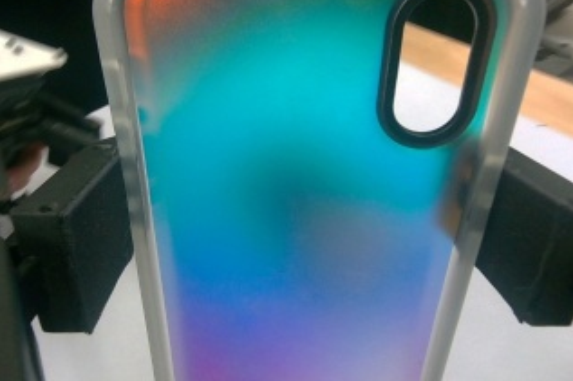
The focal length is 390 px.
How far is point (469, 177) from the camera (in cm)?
7.9
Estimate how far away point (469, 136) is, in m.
0.075
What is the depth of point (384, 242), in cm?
8.4
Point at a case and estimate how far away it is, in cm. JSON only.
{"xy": [306, 172], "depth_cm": 7.8}
